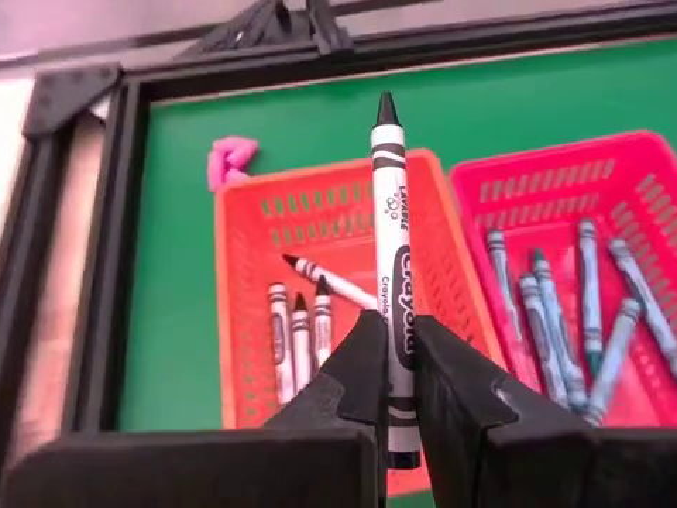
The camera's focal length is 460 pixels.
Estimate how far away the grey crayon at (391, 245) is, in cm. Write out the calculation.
Real span ≈ 8.9 cm
Edge pixels: (384, 92), (403, 468)
Span in pixels = √((403 − 384)² + (468 − 92)²) = 376 px
Depth = focal length × real span ÷ span in pixels = 460 × 8.9 ÷ 376 = 10.9 cm
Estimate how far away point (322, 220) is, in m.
0.260
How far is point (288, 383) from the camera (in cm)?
23.5
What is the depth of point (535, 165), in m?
0.239
